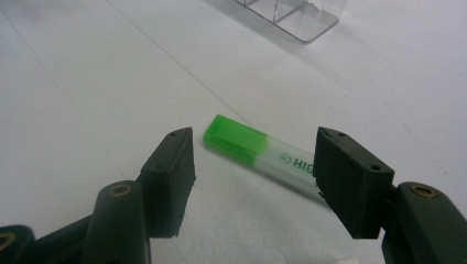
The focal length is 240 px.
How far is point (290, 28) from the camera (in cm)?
23.9
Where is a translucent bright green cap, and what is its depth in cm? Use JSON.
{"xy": [230, 138], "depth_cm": 16.2}
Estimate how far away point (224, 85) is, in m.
0.204
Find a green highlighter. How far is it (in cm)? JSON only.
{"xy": [274, 157], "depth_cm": 15.5}
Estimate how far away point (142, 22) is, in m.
0.247
